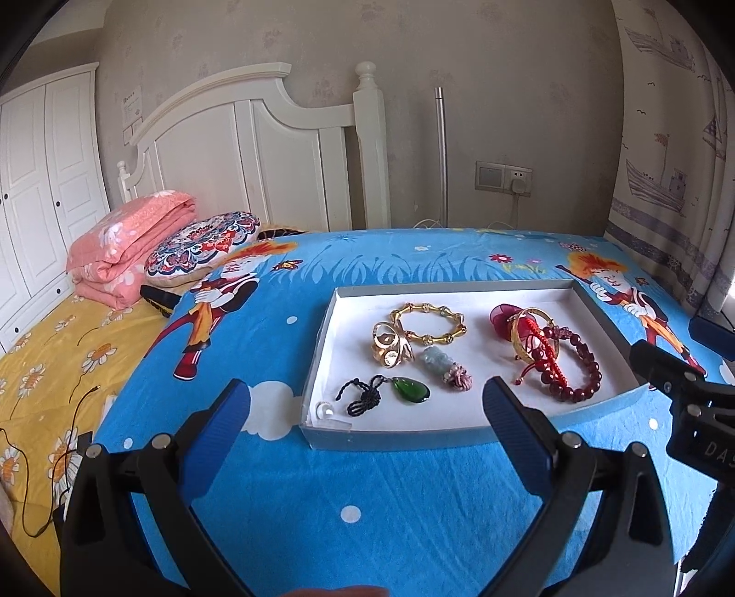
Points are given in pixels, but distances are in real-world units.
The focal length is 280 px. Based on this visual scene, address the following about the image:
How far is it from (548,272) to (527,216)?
48.6 cm

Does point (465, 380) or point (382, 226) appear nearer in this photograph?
point (465, 380)

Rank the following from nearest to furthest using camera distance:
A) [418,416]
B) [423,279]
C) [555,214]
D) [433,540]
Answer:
[433,540], [418,416], [423,279], [555,214]

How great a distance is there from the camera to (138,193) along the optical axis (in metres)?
1.085

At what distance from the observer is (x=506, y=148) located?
65.1 cm

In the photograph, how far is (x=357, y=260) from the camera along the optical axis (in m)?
0.418

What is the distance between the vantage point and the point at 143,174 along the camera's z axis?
3.313 ft

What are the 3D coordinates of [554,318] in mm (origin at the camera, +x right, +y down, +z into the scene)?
(210, 18, 267)

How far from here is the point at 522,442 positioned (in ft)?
0.237

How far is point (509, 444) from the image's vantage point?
81 mm

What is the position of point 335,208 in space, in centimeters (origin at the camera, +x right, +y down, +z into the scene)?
(-10.0, -29.9, 86.4)

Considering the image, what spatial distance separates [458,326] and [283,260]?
291 mm

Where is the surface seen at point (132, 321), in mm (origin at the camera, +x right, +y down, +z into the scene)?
(-711, 57, 646)

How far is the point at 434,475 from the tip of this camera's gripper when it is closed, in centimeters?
9.4

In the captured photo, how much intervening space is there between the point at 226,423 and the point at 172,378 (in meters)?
0.220

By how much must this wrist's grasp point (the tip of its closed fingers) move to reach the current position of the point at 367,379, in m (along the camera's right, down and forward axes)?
(0.001, 0.029, 0.099)

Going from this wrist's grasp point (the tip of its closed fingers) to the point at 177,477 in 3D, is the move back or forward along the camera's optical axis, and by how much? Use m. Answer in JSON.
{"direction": "back", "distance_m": 0.076}

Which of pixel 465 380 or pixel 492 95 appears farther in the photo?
pixel 492 95

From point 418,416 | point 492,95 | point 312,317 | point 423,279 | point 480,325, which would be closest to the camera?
point 418,416

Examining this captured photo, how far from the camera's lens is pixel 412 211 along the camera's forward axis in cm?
84.0

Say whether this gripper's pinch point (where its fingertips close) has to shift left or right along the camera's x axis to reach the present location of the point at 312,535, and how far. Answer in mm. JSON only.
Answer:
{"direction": "left", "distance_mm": 33}

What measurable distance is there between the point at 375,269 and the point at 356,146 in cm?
54.2

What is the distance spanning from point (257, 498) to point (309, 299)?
237 millimetres

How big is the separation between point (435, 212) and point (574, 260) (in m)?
0.504

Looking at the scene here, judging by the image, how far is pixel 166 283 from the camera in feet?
1.905

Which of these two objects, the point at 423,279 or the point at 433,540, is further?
the point at 423,279

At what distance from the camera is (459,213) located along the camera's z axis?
80.0cm
